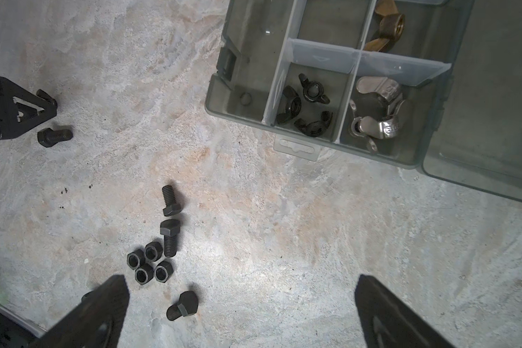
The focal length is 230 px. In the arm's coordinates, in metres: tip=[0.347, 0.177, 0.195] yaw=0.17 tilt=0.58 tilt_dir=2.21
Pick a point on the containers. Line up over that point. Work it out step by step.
Containers: pixel (232, 38)
Going straight down, the gripper lands at: (283, 207)
Error right in the picture ≈ -0.049 m
Error up in the picture ≈ 0.175 m
Picture right, in the arm's axes = (cos(yaw), sin(yaw)) = (cos(0.17), sin(0.17)) = (0.986, 0.169)
Picture up, in the arm's axes = (-sin(yaw), cos(yaw)) = (-0.169, 0.986)
Move = error right · picture right + error up · picture up = -0.049 · (0.986, 0.169) + 0.175 · (-0.169, 0.986) = (-0.078, 0.164) m
Goal = tip + move = (0.347, 0.177) + (-0.078, 0.164) = (0.269, 0.341) m
Distance to move = √((-0.078)² + 0.164²) = 0.182 m
Lined up to begin with (within 0.02 m)? 0.182 ≥ 0.02, so no
